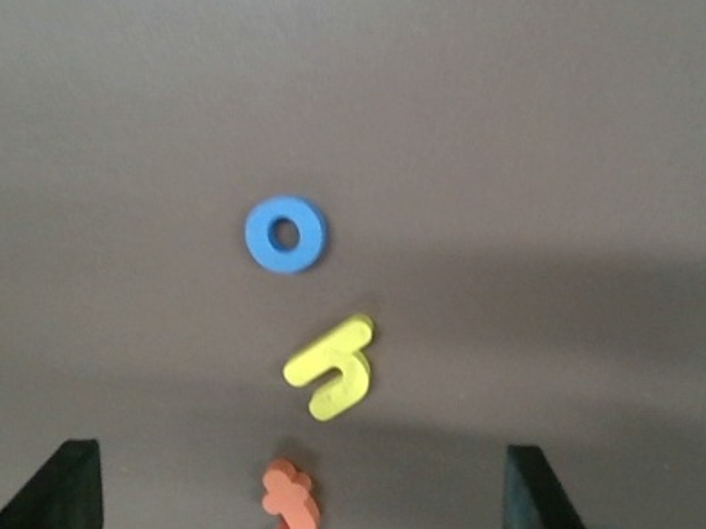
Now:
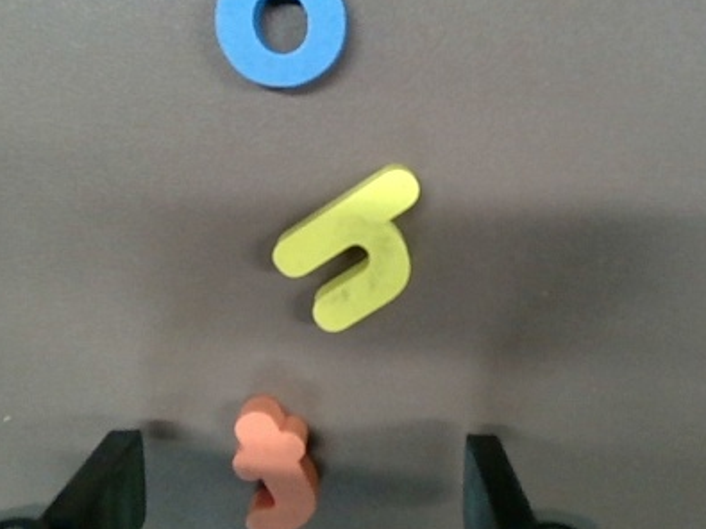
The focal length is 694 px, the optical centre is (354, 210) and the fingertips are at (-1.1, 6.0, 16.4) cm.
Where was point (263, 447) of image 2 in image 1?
[281, 493]
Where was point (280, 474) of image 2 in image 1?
[293, 510]
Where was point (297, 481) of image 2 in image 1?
[304, 515]
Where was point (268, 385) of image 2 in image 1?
[286, 451]
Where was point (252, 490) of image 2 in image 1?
[275, 520]
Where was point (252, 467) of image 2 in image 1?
[275, 505]
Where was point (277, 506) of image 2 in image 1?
out of view
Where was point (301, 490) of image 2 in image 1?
[307, 520]
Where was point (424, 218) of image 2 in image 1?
[381, 346]
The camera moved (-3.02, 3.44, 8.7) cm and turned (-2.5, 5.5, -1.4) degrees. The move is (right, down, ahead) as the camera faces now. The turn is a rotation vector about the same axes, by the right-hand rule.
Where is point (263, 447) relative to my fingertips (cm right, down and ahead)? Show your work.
Match in image 1: (281, 493)
Lens distortion: small
Corrected for the turn = (281, 493) rotated by (2.5, -5.5, 1.4) degrees = (208, 460)
Shift in x = 208 - 263 = -55 px
Pixels from centre = 208 - 354 = -146 px
Depth = (focal length · move right - pixels from centre · move ahead) / shift = (694 · (-3.02) - (-146) · 8.7) / (-55) = (-2095.88 - (-1270.2)) / (-55) = -825.68 / (-55) = 15.0 cm
Right of the camera = (x - centre x) · depth / focal length = (263 - 354) · 15.0 / 694 = -2.0 cm
Down from the camera = (y - centre y) · depth / focal length = (447 - 210) · 15.0 / 694 = 5.1 cm
Offset = (right, down, depth) - fingertips = (-2.0, 5.1, 15.0) - (-1.1, 6.0, 16.4) = (-0.9, -0.9, -1.4) cm
Between the fingers? yes
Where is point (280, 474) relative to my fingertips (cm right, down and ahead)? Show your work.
Match in image 1: (293, 510)
Lens distortion: small
Corrected for the turn = (293, 510) rotated by (2.5, -5.5, 1.4) degrees = (220, 476)
Shift in x = 220 - 280 = -60 px
Pixels from centre = 220 - 354 = -134 px
Depth = (focal length · move right - pixels from centre · move ahead) / shift = (694 · (-3.02) - (-134) · 8.7) / (-60) = (-2095.88 - (-1165.8)) / (-60) = -930.08 / (-60) = 15.5 cm
Right of the camera = (x - centre x) · depth / focal length = (280 - 354) · 15.5 / 694 = -1.7 cm
Down from the camera = (y - centre y) · depth / focal length = (474 - 210) · 15.5 / 694 = 5.9 cm
Offset = (right, down, depth) - fingertips = (-1.7, 5.9, 15.5) - (-1.1, 6.0, 16.4) = (-0.6, -0.1, -0.9) cm
Between the fingers? yes
